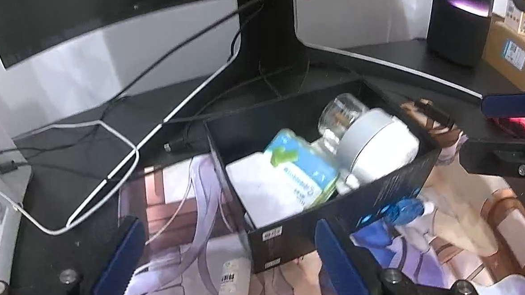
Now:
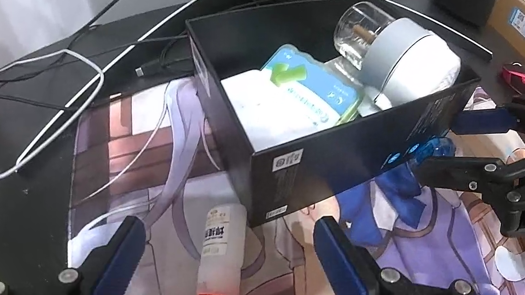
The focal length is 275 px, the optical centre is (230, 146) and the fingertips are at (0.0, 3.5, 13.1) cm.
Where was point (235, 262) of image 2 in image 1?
out of view
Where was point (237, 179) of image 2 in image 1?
[245, 239]
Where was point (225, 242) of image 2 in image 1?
[235, 284]
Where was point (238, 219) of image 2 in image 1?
[245, 268]
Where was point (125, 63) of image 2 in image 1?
[155, 141]
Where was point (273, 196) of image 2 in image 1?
[267, 254]
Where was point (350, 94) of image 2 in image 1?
[330, 172]
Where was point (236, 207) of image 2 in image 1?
[244, 260]
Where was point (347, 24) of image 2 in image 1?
[329, 114]
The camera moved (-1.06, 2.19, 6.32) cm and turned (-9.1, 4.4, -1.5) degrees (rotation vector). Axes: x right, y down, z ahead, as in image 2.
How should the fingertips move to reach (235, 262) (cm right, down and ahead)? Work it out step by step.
Match in image 1: out of view, so can't triangulate
Estimated depth ~ 12.9 cm
Right of the camera ~ 0.3 cm
Down from the camera ~ 5.8 cm
From the fingertips = (right, down, depth) - fingertips = (0.3, 5.8, 12.9) - (0.0, 3.5, 13.1) = (0.3, 2.3, -0.2) cm
Between the fingers? no
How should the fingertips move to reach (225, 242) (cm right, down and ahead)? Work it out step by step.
Match in image 1: (235, 284)
Lens distortion: large, but it has little effect on this depth
With the camera's turn undone = (235, 284) rotated by (9.1, -4.4, 1.5) degrees = (211, 233)
Disparity in x = 211 - 225 = -14 px
Pixels from centre = 211 - 230 = -19 px
Depth = (focal length * move right - pixels from centre * move ahead) / disparity = (275 * (-1.06) - (-19) * 6.32) / (-14) = (-291.5 - (-120.08)) / (-14) = -171.42 / (-14) = 12.2 cm
Right of the camera ~ -0.2 cm
Down from the camera ~ 4.5 cm
From the fingertips = (right, down, depth) - fingertips = (-0.2, 4.5, 12.2) - (0.0, 3.5, 13.1) = (-0.2, 1.0, -0.9) cm
Between the fingers? yes
